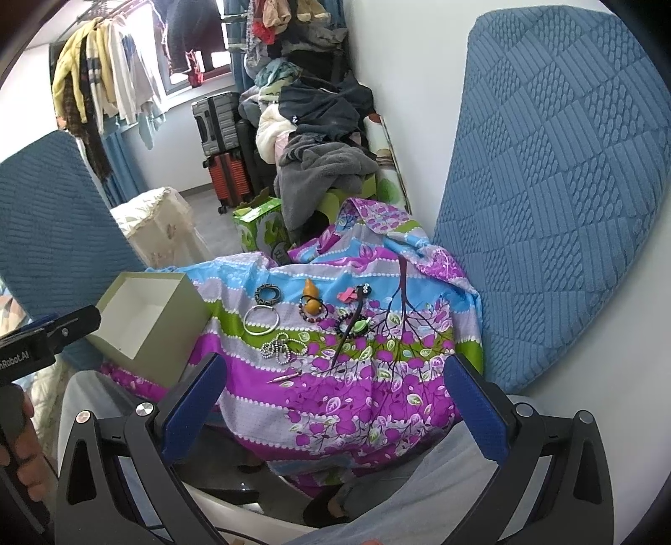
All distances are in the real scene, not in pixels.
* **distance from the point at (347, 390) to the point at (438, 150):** 23 inches.
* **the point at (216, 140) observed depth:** 53 inches.
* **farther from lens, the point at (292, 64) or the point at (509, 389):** The point at (292, 64).
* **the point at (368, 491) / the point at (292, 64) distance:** 71 inches.
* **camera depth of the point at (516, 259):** 10 inches.
